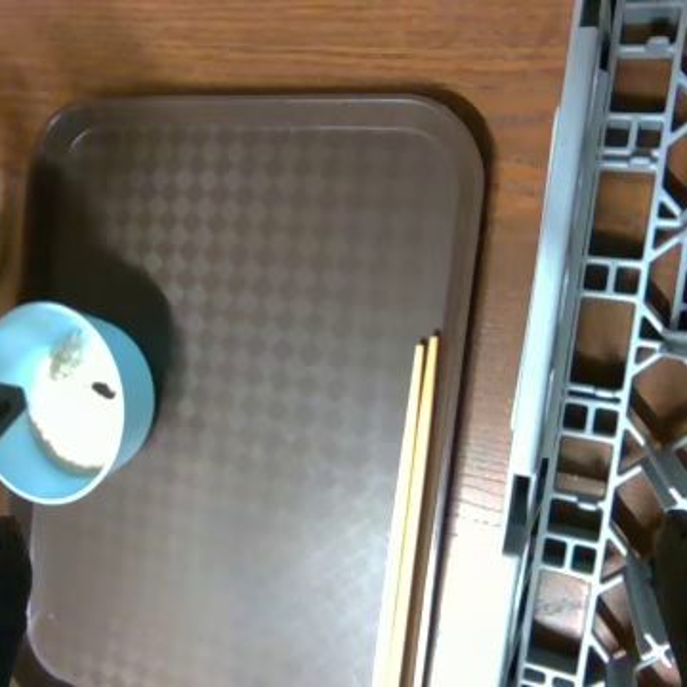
Do you disagree or agree: the gripper isn't to the left of the light-blue cup located at [31, 331] in the wrist camera image. Answer in JSON. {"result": "agree"}
If the chopstick located at [399, 609] slid into the light-blue cup located at [31, 331], which way would the light-blue cup located at [31, 331] get knocked from the camera's view, left or right? Answer in JSON. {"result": "left"}
